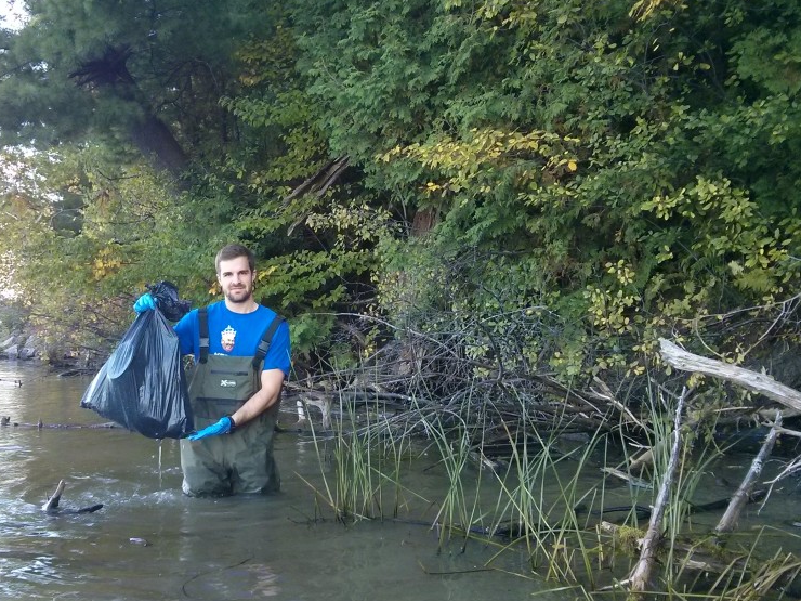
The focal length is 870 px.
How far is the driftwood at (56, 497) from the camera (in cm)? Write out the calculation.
Edges: (41, 505), (104, 505)
Physical span ≈ 39.4 cm
Span in the image = 104 − 41 = 63 px
Distance = focal length × physical span ÷ span in the image = 870 × 39.4 ÷ 63 = 544.1 cm
